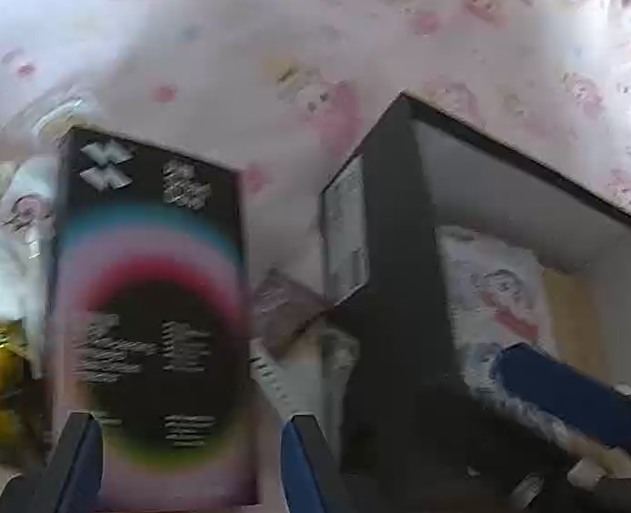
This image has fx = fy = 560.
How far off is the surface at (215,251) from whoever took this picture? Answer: ~284 mm.
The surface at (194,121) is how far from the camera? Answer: ~371 mm.
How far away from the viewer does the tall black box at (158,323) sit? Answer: ~247 mm.
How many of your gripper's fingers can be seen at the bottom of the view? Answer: Two of my gripper's fingers are visible.
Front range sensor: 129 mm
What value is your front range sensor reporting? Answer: My front range sensor is reporting 129 mm.
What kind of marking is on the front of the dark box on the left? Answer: It has blurry rainbow-like rings of colour around a dark centre, with pale text.
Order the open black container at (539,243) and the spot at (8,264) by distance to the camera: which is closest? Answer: The spot at (8,264).
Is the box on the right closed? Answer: No, it's open.
